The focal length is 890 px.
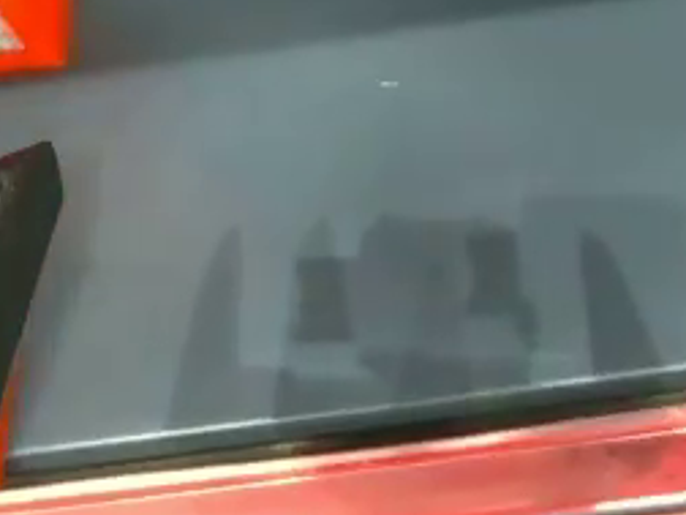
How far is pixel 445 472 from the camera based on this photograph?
246 millimetres

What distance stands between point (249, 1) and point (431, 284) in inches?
4.78

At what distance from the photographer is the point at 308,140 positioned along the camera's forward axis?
281 mm

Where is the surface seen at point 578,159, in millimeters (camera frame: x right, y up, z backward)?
(71, 30, -270)

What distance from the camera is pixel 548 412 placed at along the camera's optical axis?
242mm

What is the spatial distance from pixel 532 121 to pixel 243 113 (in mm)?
92

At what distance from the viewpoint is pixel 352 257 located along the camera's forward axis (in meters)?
0.264

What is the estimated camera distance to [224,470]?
24.2cm

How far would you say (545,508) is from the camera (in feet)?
0.834

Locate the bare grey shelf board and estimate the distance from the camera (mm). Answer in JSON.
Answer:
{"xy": [499, 58], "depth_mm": 287}

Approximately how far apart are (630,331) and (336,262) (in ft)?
0.279

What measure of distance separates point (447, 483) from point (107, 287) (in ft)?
0.376

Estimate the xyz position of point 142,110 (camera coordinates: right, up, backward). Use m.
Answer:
(-0.066, 0.048, -0.292)

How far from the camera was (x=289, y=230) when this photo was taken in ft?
0.883

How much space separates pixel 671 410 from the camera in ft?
0.788
